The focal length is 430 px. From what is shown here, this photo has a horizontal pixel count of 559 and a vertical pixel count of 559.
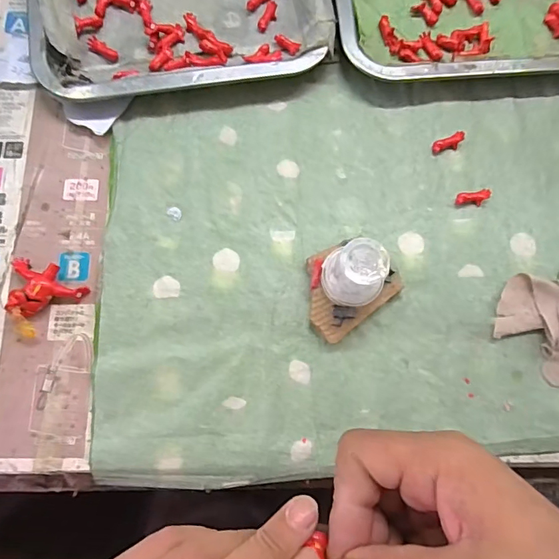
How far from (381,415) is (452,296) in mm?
92

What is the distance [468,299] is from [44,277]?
0.28 m

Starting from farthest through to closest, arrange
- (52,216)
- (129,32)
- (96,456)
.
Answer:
(129,32), (52,216), (96,456)

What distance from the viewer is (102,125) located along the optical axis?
0.999ft

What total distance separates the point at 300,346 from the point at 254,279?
0.05 m

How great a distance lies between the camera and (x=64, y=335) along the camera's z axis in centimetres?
27.7

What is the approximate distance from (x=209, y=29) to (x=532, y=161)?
0.843 ft

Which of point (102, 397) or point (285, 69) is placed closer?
point (102, 397)

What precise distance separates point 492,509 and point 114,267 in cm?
24.5

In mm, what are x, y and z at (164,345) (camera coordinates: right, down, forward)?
(-73, 42, 275)

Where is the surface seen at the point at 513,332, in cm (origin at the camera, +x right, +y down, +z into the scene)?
(15.0, 3.4, 27.8)

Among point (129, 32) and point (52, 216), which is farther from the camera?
point (129, 32)

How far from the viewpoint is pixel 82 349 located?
27.5 cm

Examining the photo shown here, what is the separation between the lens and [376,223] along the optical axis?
0.30 meters

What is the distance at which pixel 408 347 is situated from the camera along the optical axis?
0.920 feet

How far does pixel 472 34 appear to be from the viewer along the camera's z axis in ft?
1.07

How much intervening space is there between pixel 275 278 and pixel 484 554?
0.598ft

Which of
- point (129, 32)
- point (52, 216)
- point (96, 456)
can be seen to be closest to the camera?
point (96, 456)

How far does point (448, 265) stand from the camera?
29.4 centimetres

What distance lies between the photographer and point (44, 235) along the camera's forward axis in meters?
0.29

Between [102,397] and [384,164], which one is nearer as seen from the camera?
[102,397]

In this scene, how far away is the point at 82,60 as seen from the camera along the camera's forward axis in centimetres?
31.5

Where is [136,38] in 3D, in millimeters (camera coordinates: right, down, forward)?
(-108, -181, 325)
